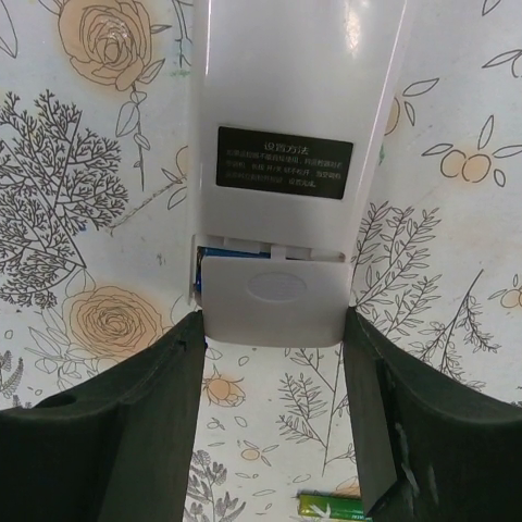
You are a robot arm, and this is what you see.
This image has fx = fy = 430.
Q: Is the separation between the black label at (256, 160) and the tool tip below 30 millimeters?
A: No.
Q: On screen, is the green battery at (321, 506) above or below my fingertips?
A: Below.
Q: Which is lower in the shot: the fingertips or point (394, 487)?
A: Point (394, 487).
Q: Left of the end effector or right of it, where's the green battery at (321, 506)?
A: Right.
